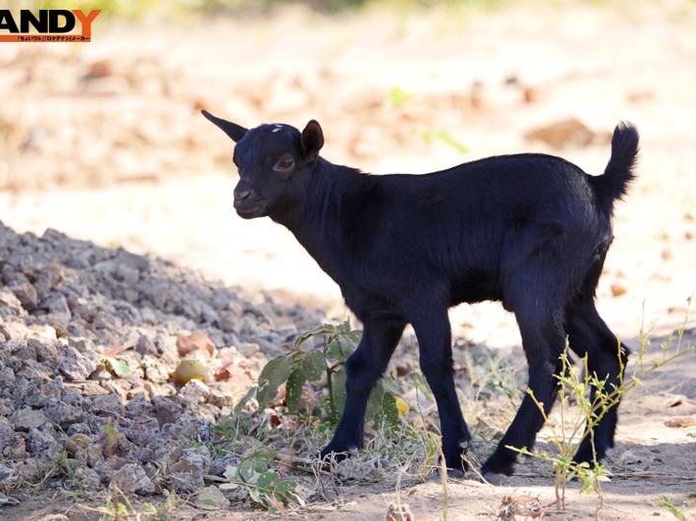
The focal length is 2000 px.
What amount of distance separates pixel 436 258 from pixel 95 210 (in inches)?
497

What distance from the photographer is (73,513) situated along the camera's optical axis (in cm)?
845

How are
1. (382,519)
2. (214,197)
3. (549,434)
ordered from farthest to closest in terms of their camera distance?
(214,197) → (549,434) → (382,519)

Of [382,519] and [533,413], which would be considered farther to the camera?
[533,413]

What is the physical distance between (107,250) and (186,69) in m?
14.7

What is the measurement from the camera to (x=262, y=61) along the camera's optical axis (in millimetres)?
34280

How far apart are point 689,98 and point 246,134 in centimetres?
1919

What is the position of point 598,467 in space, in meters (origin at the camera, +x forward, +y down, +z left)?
(7.60, 0.79, -0.95)

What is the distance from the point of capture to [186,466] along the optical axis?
30.3ft

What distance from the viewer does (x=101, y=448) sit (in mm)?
9351

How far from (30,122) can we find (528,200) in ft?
56.2

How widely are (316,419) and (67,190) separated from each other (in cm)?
1394

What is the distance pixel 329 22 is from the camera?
42.8m

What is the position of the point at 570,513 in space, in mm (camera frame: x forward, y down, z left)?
(7934, 1008, -883)

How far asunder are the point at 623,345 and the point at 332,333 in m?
1.54

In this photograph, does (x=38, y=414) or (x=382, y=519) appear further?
(x=38, y=414)

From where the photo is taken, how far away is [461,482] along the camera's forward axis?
8.91 meters

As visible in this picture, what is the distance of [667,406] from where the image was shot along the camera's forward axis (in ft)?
39.5

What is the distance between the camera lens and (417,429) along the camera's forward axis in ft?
35.6

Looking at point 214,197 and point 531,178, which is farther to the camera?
point 214,197

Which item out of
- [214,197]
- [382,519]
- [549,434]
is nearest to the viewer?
[382,519]

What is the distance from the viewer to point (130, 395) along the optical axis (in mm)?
10796

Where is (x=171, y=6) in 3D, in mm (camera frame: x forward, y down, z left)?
(42716, -5448, 3772)
